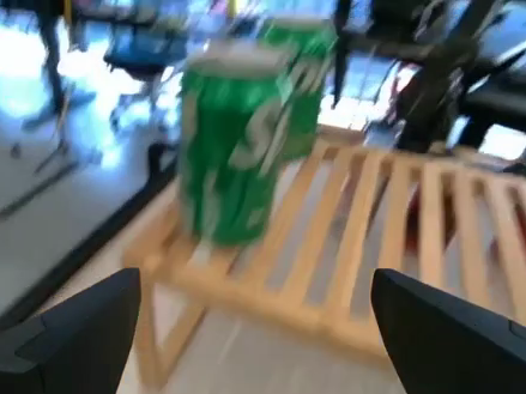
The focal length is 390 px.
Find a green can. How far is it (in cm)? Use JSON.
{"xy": [236, 82], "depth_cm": 20.5}
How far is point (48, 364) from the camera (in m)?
0.061
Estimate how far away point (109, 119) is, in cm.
291.0
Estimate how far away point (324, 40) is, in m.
0.305
